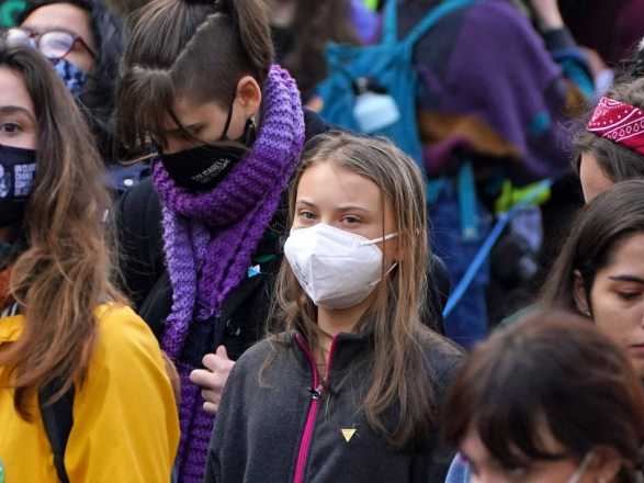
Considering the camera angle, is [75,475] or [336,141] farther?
[336,141]

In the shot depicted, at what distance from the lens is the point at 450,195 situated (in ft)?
45.7

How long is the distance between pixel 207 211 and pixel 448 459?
1863 millimetres

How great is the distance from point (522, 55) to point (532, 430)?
339 inches

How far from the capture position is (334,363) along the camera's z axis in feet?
26.4

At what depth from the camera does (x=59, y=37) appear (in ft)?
40.3

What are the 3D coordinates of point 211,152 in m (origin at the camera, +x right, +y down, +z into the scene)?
(-0.32, -0.26, 9.33)

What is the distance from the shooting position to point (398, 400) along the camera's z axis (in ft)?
25.5

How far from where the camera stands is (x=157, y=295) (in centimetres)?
952

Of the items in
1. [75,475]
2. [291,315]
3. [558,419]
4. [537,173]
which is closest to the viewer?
[558,419]

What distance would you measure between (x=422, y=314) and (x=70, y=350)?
1.82 m

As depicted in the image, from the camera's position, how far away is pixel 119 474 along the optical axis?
7057mm

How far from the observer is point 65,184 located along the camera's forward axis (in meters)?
7.55

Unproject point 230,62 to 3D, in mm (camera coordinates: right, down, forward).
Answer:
(-271, -534, 9589)

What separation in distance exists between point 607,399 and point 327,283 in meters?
2.62

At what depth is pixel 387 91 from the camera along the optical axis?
1396cm

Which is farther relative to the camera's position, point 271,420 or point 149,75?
point 149,75

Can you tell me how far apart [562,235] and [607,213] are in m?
3.15

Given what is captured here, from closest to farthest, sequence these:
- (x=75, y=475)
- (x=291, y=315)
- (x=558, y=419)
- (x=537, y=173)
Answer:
(x=558, y=419)
(x=75, y=475)
(x=291, y=315)
(x=537, y=173)

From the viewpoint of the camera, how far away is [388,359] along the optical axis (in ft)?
25.9

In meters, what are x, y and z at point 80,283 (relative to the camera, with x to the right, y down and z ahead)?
(-0.55, 0.10, 7.34)

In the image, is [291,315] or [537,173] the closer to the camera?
[291,315]

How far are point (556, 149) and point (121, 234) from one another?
176 inches
